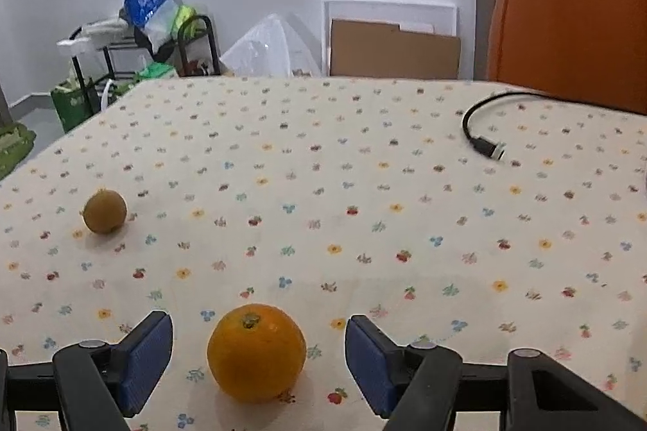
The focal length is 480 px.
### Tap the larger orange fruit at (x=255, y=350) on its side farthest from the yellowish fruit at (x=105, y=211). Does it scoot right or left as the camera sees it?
Left

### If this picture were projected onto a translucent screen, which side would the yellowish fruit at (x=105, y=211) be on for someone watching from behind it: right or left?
Right

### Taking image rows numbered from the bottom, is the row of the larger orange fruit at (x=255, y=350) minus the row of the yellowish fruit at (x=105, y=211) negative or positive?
Negative

